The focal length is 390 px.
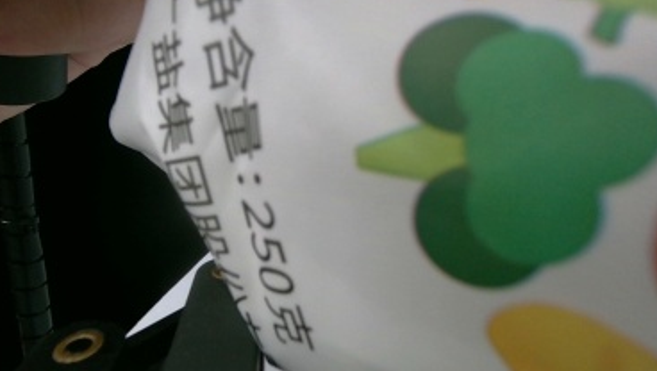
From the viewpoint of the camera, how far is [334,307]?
0.061m

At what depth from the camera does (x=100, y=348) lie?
0.237 ft

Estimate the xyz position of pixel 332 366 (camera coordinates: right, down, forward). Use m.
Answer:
(0.001, 0.030, 0.064)

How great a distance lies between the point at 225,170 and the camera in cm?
6.5

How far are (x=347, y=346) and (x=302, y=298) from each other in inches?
0.41

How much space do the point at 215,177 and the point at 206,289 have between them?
3.1cm

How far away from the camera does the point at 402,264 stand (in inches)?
2.15

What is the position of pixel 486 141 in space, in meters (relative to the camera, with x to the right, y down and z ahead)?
(0.019, -0.005, 0.047)

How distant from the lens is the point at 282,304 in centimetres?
6.6

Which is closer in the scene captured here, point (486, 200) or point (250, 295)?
point (486, 200)

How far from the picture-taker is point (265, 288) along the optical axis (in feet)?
0.221

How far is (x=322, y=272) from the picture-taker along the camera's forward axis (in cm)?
6.1

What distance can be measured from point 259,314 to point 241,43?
0.155ft

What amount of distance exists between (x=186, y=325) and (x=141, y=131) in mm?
39

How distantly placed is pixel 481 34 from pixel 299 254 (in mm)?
40

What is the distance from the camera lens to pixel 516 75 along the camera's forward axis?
0.045 metres

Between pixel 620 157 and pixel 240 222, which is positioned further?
pixel 240 222

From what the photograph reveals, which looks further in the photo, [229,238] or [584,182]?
[229,238]

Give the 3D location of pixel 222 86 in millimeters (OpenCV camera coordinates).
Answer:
(-18, -16, 63)

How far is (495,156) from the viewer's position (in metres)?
0.047
